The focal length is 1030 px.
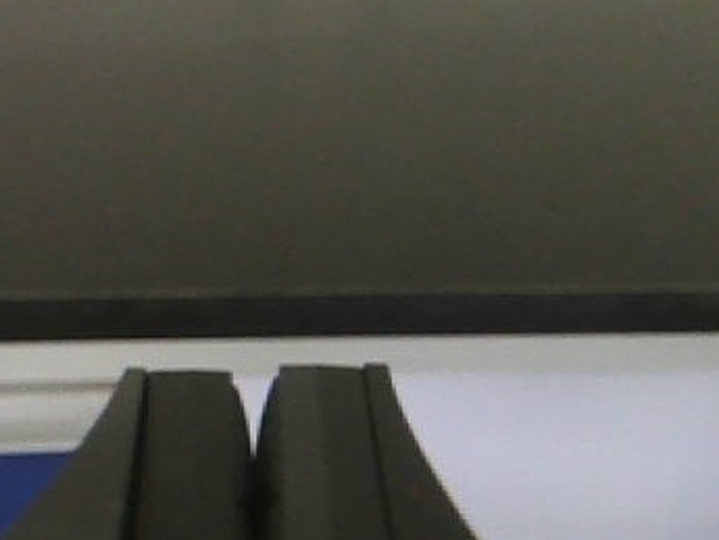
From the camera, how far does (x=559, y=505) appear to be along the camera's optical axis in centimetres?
107.2

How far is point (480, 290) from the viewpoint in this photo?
44.7 centimetres

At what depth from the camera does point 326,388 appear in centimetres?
11.4

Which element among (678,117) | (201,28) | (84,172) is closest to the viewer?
(84,172)

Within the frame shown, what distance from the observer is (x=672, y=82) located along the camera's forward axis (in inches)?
26.19

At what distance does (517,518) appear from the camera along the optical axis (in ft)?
3.528

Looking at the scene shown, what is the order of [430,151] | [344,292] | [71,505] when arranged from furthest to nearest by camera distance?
[430,151] → [344,292] → [71,505]

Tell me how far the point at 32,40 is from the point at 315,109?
0.210 metres

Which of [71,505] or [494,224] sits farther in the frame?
[494,224]

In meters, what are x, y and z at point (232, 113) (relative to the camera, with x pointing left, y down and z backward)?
(0.072, -0.089, -0.578)

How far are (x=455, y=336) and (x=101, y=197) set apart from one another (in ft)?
0.588

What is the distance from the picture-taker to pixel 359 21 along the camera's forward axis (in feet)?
2.404

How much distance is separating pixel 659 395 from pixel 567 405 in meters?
0.089

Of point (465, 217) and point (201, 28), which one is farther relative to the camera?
point (201, 28)

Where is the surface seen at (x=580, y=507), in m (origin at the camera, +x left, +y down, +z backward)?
(-0.216, 0.233, -1.078)

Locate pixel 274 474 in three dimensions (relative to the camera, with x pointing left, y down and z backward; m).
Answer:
(0.008, 0.019, -0.100)

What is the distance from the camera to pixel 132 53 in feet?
2.128

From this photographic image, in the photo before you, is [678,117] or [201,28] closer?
[678,117]

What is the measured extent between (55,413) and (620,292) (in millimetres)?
266

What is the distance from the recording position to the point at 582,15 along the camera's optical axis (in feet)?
2.529

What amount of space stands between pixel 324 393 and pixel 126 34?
2.008 ft

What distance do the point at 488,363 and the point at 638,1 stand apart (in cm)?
44.8

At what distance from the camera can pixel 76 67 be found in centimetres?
62.1
